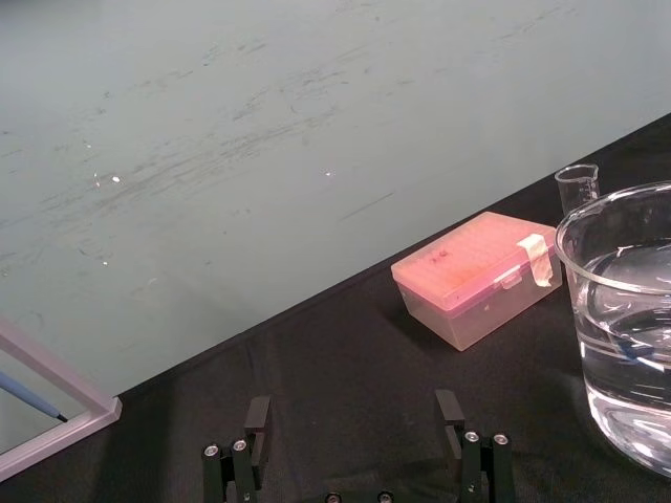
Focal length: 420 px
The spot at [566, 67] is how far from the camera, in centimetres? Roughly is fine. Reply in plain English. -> The spot at [566, 67] appears at a camera distance of 75 centimetres.
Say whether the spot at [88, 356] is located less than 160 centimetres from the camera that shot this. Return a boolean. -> True
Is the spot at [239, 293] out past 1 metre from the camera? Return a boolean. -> False
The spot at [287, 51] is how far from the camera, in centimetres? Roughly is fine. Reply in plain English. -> Seen from the camera, the spot at [287, 51] lies at a depth of 59 centimetres.
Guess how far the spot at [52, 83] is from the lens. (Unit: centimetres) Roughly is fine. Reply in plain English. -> Seen from the camera, the spot at [52, 83] lies at a depth of 50 centimetres.
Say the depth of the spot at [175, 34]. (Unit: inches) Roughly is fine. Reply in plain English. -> Relative to the camera, the spot at [175, 34] sits at a depth of 21 inches.
